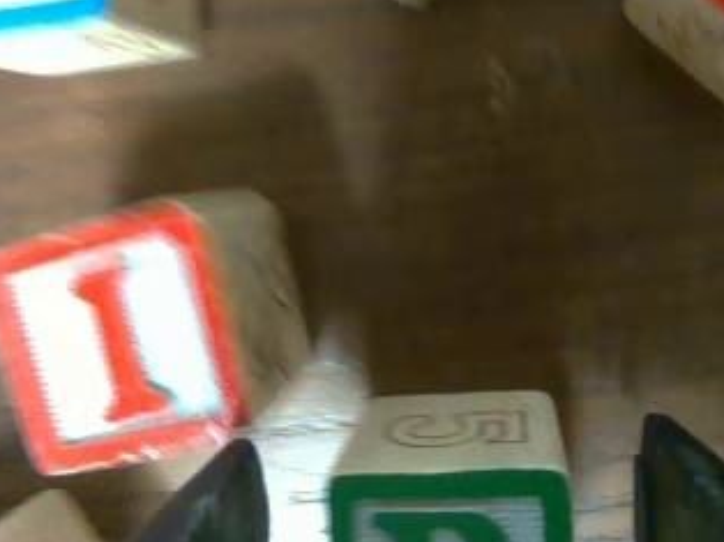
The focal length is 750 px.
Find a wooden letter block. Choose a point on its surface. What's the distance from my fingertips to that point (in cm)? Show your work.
Where the fingertips would meet: pixel (426, 495), depth ≈ 9.5 cm
Wooden letter block: pixel (448, 492), depth ≈ 8.9 cm
Ahead = object depth − fingertip depth = 8.9 − 9.5 = -0.6 cm
Right of the fingertips ≈ 0.3 cm
Down from the fingertips ≈ -0.2 cm
Total distance = √(ahead² + right² + down²) = √((-0.6)² + 0.3² + (-0.2)²) = 0.7 cm
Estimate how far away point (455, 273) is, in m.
0.118
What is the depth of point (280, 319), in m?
0.110
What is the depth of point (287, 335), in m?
0.112
